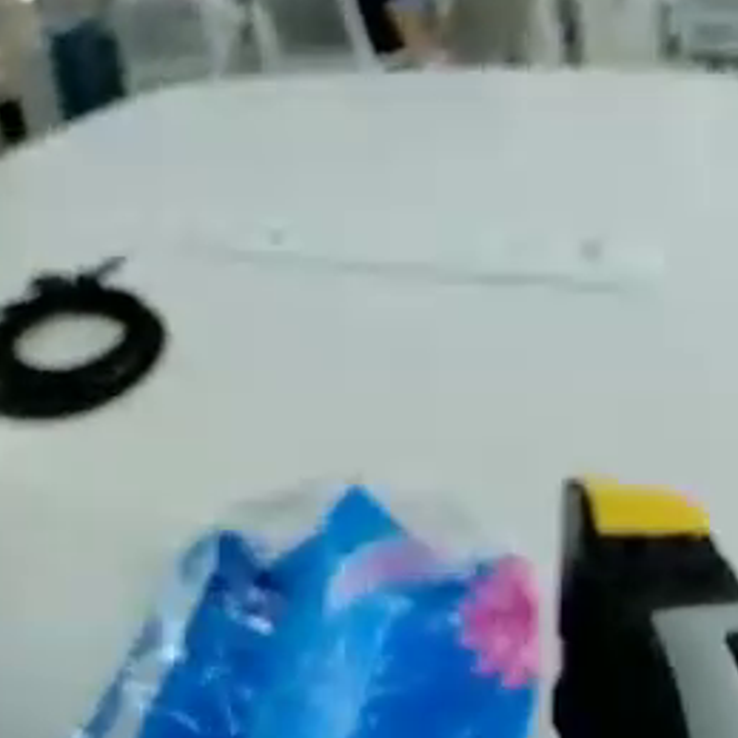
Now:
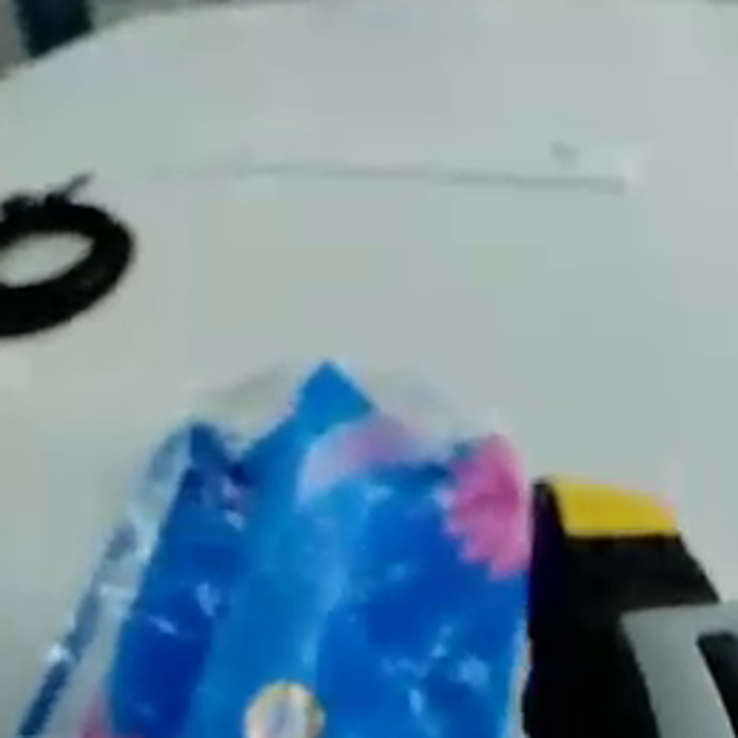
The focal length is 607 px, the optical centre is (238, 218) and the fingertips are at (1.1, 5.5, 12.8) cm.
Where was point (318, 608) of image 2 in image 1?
[338, 715]
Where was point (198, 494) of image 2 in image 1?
[223, 598]
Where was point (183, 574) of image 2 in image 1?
[206, 674]
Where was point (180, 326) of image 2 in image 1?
[211, 424]
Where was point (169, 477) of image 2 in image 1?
[196, 580]
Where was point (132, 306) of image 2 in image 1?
[163, 398]
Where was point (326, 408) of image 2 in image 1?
[354, 529]
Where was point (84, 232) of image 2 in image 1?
[115, 316]
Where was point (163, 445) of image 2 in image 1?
[191, 549]
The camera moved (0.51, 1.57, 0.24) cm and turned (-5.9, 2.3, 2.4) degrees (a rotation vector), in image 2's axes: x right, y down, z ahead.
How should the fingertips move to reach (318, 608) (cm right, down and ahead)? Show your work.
Match in image 1: (338, 715)
Lens distortion: too large to triangulate
Depth by eye ≈ 10.9 cm
Right of the camera ≈ 1.7 cm
Down from the camera ≈ 8.3 cm
From the fingertips = (right, down, depth) - fingertips = (1.7, 8.3, 10.9) - (1.1, 5.5, 12.8) = (0.6, 2.8, -1.9) cm
Is that point where the fingertips would close? no
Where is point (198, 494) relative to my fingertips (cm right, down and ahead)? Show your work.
Match in image 1: (223, 598)
Lens distortion: too large to triangulate
Depth by eye ≈ 15.6 cm
Right of the camera ≈ -1.1 cm
Down from the camera ≈ 7.7 cm
From the fingertips = (right, down, depth) - fingertips = (-1.1, 7.7, 15.6) - (1.1, 5.5, 12.8) = (-2.2, 2.2, 2.8) cm
Is that point where the fingertips would close? no
